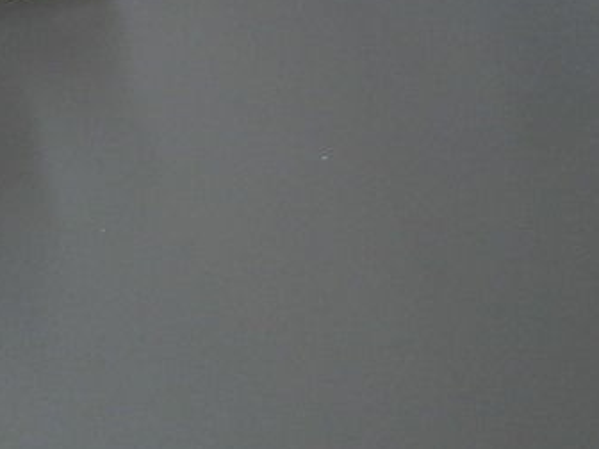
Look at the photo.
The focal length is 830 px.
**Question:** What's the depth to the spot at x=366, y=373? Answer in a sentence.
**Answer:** The estimated depth of the spot at x=366, y=373 from the camera is 12.3 in.

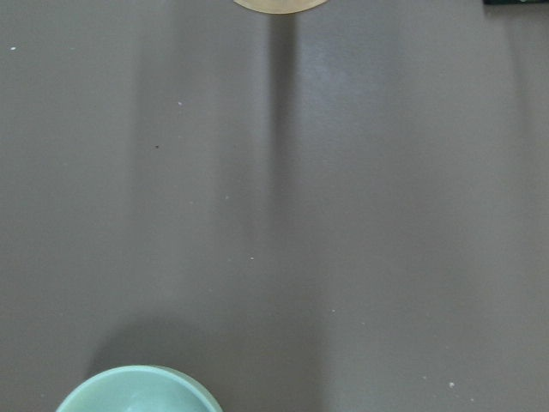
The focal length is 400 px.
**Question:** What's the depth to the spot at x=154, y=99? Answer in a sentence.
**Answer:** The estimated depth of the spot at x=154, y=99 from the camera is 14.0 in.

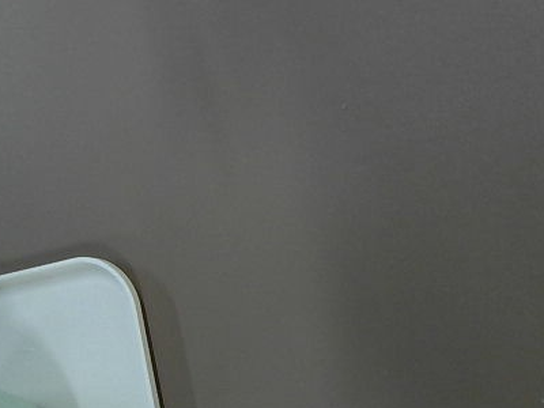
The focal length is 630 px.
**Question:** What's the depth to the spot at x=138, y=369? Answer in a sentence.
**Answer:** The estimated depth of the spot at x=138, y=369 from the camera is 14.7 in.

